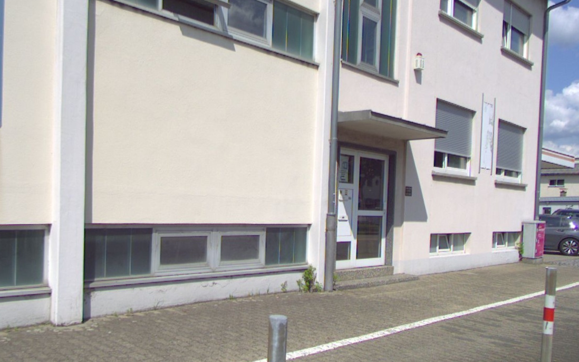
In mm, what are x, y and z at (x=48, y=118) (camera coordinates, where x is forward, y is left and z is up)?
(5196, 2490, 633)

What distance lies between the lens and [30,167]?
5051mm

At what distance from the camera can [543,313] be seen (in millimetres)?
7548

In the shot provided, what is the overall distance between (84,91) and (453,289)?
22.5 ft

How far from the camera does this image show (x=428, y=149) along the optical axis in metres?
11.2

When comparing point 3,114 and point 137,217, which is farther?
point 137,217

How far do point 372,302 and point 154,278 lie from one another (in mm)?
3130

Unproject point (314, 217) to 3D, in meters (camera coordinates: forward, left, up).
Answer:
(8.40, -0.38, -0.56)

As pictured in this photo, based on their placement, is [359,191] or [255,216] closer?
[255,216]

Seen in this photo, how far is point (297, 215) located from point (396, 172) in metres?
2.96

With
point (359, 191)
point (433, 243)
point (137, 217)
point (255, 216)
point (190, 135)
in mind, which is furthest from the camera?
point (433, 243)

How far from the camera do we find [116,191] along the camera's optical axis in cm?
577

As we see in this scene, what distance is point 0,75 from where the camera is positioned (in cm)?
482

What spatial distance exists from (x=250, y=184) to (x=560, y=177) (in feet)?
274

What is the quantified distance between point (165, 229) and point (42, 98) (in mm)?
2082

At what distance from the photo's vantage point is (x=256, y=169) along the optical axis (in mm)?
7489

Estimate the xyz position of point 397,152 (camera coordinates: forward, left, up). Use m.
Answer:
(10.34, -2.00, 0.50)

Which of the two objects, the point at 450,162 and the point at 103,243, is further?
the point at 450,162

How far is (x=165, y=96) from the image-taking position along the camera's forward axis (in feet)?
20.7

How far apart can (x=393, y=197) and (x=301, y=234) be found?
105 inches

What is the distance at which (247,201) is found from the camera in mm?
7344

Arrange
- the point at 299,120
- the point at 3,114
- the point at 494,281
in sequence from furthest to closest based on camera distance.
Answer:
the point at 494,281
the point at 299,120
the point at 3,114

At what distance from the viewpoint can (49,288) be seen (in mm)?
5142
